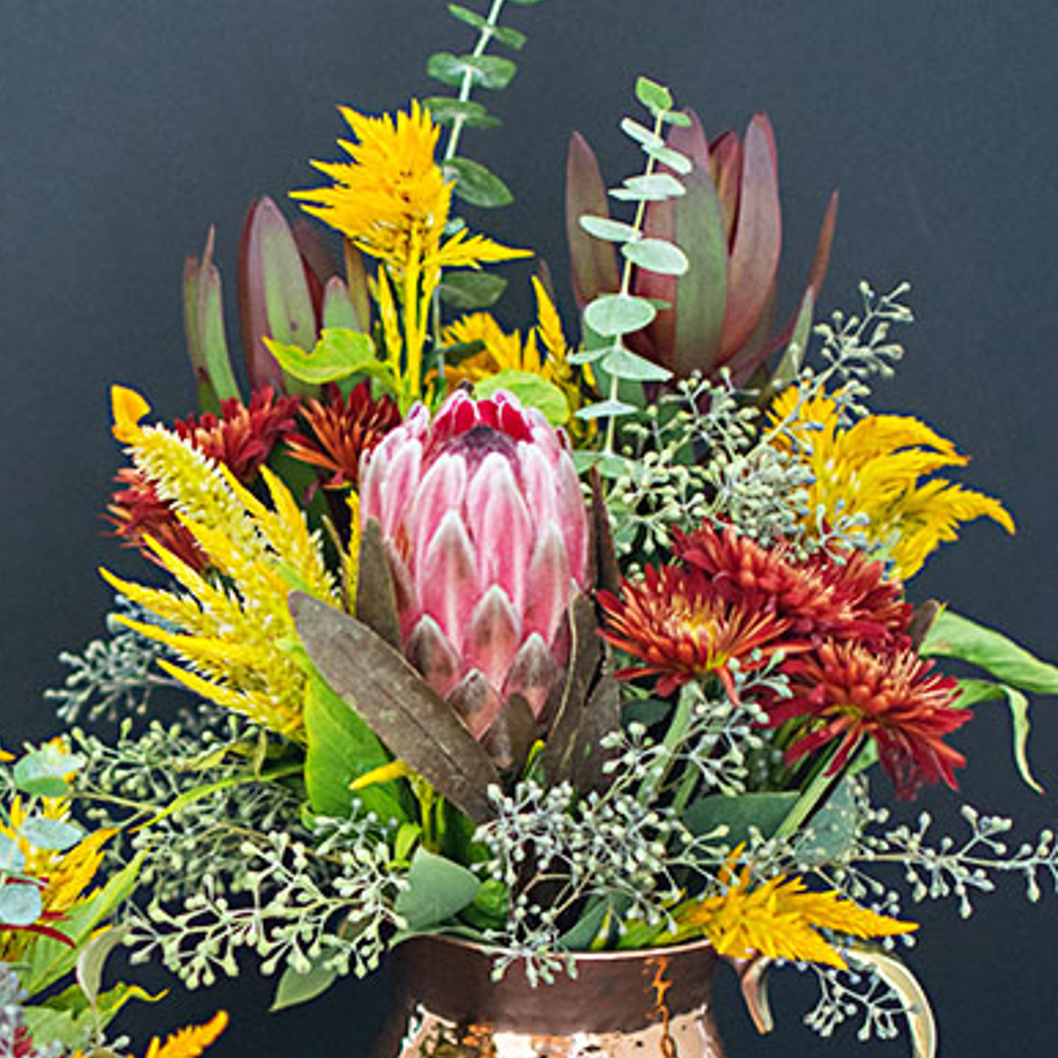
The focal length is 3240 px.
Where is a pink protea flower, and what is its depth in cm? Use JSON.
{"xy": [481, 552], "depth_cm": 91.9}
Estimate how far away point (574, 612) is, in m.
0.923
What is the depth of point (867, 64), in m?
1.183
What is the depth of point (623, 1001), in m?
0.976
